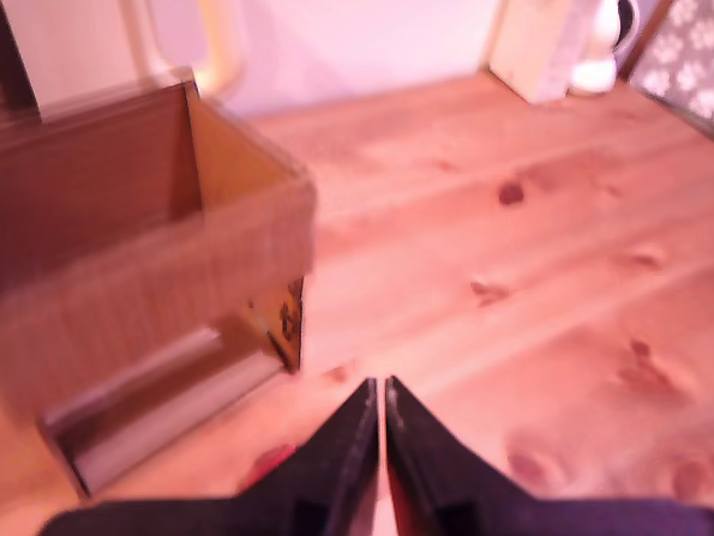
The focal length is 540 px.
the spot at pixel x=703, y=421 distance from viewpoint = 37 cm.
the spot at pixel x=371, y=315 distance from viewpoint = 40 cm.
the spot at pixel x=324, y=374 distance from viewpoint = 36 cm.
